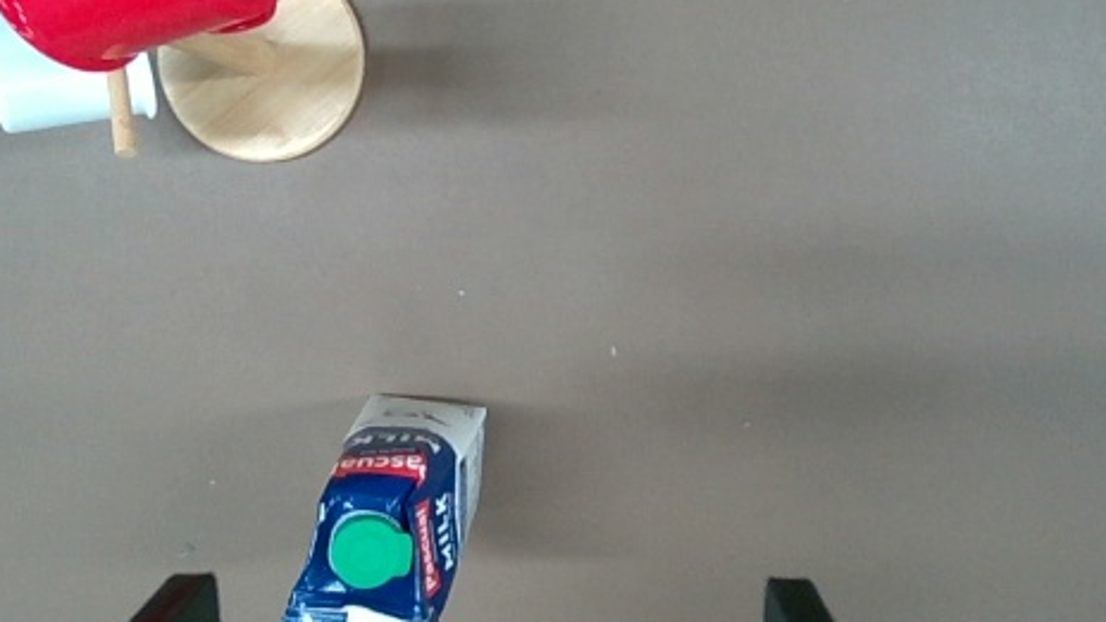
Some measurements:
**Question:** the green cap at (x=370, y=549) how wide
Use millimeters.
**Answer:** 36

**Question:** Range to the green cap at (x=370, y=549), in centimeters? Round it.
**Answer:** 41

